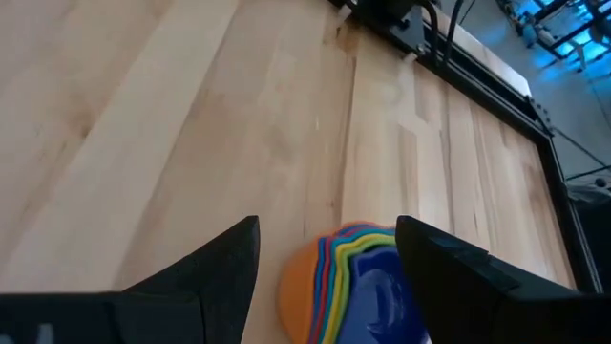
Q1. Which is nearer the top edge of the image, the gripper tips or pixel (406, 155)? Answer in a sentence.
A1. Pixel (406, 155) is closer to the top edge than the gripper tips.

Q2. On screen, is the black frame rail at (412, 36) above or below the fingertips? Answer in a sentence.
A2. The black frame rail at (412, 36) appears above the fingertips in the photo.

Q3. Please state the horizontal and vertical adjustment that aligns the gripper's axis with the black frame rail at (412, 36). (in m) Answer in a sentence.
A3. It's 0.131 meters right and 0.080 meters up in the gripper's frame.

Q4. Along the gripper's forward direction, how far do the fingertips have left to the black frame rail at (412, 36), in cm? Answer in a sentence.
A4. Measured along the approach axis, the fingertips are short of the black frame rail at (412, 36) by 33.9 centimeters.

